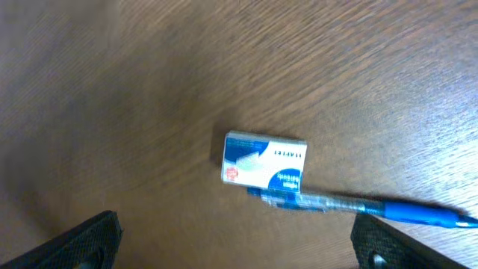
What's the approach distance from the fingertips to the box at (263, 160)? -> ~0.062 m
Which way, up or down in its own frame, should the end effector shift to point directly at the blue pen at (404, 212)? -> down
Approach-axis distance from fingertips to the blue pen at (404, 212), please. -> ~0.046 m
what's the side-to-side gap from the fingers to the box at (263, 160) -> 0.017 m right
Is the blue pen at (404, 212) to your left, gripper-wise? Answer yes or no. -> no
